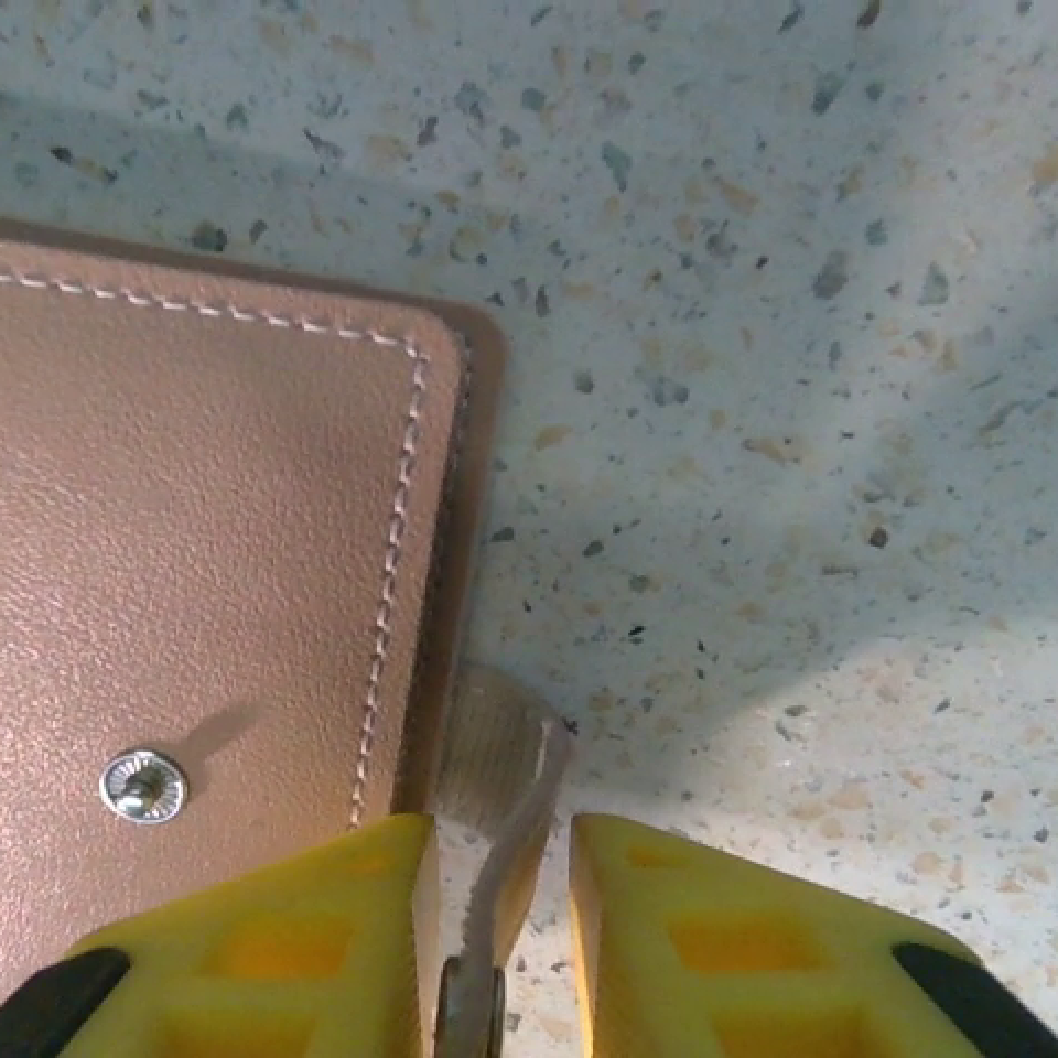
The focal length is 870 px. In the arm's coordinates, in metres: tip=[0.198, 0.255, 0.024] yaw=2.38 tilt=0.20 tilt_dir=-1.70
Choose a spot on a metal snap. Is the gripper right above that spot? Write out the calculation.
Metal snap: at (142, 783)
Spot straight below the gripper: (508, 828)
Error right in the picture ≈ -0.038 m
Error up in the picture ≈ 0.009 m
Picture right, in the arm's axes = (cos(yaw), sin(yaw)) = (cos(2.38), sin(2.38)) = (-0.724, 0.690)
Picture up, in the arm's axes = (-sin(yaw), cos(yaw)) = (-0.690, -0.724)
Move = error right * picture right + error up * picture up = -0.038 * (-0.724, 0.690) + 0.009 * (-0.690, -0.724) = (0.021, -0.033) m
Goal = tip + move = (0.198, 0.255) + (0.021, -0.033) = (0.219, 0.222) m
Length of the move = sqrt(0.021^2 + (-0.033)^2) = 0.039 m
Lined up (within 0.02 m)? 0.039 >= 0.02, so no
